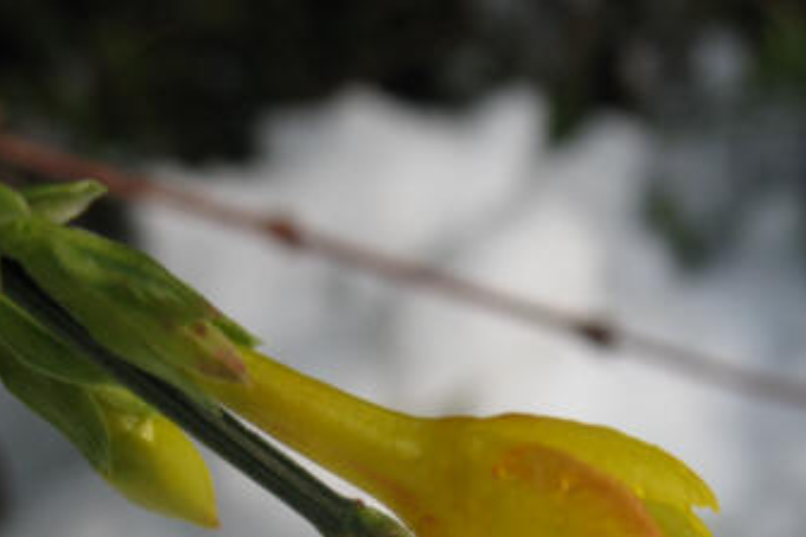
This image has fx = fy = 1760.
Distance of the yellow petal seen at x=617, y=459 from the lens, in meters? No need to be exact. 0.08 meters
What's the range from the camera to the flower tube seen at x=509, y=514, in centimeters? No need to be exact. 8 centimeters
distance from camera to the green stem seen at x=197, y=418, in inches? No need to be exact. 3 inches
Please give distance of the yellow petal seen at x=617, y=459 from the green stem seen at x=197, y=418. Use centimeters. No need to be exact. 2 centimeters
